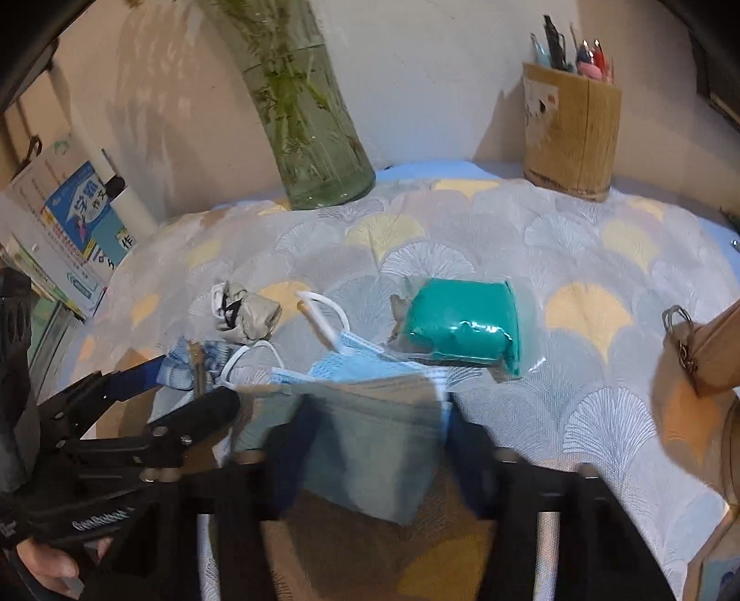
Q: Depth estimate for the pale blue face mask at (371, 416), please.
A) 17 cm B) 12 cm C) 24 cm
A: B
Q: Depth estimate for the surface at (606, 426), please.
A) 15 cm B) 9 cm
A: B
Q: Depth estimate for the surface at (172, 114), please.
A) 18 cm B) 27 cm C) 39 cm
A: B
